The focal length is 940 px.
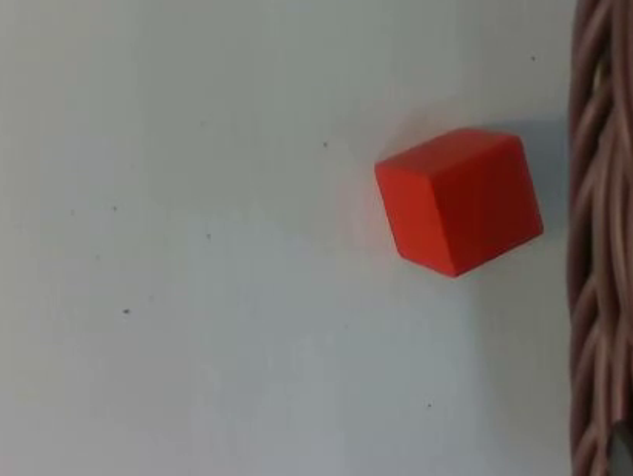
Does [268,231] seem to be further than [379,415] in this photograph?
No

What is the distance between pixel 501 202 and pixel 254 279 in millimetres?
67

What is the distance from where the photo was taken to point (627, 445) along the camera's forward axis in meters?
0.131

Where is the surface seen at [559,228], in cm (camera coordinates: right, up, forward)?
(7.4, 0.3, 28.5)

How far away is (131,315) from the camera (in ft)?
0.770

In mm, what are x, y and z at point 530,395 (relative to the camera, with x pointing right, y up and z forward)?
(66, -48, 290)

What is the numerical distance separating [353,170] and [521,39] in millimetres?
64

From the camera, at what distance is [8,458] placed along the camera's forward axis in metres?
0.228

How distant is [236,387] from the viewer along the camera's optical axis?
249mm

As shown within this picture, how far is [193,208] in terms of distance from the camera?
237 millimetres

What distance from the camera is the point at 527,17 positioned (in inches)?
10.61

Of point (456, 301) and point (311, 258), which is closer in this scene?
point (311, 258)

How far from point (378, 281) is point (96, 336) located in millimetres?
78

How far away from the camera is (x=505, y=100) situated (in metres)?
0.271

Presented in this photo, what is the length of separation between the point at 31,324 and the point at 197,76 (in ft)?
0.234

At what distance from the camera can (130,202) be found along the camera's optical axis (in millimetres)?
231
